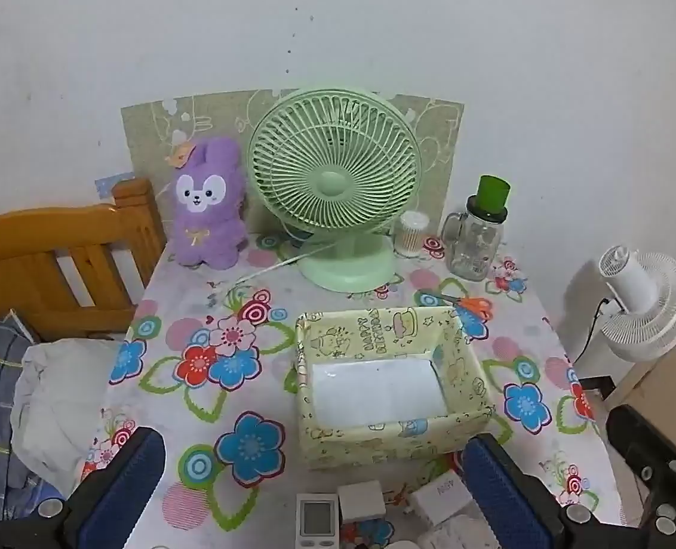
> For this image, determine the depth of pixel (91, 255). Give it in meters. Leave out the unit.
0.664
> Compute the depth of pixel (5, 384) in camera coordinates. Give it in meters. Leave out the unit.
0.561
> What is the depth value of pixel (101, 153)? Give it in meters. Leave out the unit.
0.562
> If you stretched a string from pixel (5, 384) straight to pixel (101, 153), how long would it be? Give it in meters. Leave out the unit.
0.580
